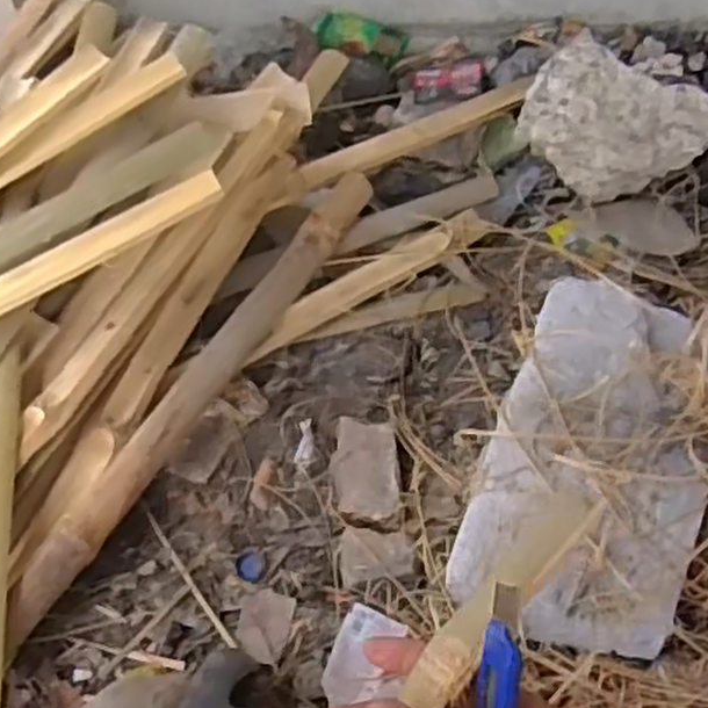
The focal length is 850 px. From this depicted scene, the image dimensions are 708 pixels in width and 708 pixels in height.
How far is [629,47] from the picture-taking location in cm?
113.0

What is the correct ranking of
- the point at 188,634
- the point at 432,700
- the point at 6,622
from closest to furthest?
the point at 432,700
the point at 6,622
the point at 188,634

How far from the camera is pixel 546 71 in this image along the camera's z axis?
1041 millimetres

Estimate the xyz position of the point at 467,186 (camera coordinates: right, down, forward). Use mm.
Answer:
(137, -197, 1066)

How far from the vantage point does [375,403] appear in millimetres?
915

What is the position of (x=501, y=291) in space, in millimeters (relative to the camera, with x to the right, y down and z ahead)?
(167, -66, 977)

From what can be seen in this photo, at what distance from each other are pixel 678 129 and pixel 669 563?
1.768 feet

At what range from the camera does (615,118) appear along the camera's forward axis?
1.024 m

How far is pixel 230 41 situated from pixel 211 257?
40.6 cm

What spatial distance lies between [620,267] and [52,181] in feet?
2.011

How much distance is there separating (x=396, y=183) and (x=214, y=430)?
1.322 feet

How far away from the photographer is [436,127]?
1.073 m

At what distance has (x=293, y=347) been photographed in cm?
95.3

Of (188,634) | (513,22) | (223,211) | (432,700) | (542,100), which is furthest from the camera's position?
(513,22)

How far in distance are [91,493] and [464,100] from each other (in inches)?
26.33

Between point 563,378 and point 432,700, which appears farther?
point 563,378

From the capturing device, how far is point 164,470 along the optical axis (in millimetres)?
866

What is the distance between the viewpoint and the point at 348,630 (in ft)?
2.458

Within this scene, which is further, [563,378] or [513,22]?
[513,22]

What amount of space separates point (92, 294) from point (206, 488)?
0.719 feet

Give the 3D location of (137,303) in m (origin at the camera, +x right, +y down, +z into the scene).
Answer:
(-0.209, -0.045, 0.842)

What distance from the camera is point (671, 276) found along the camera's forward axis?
3.171 feet
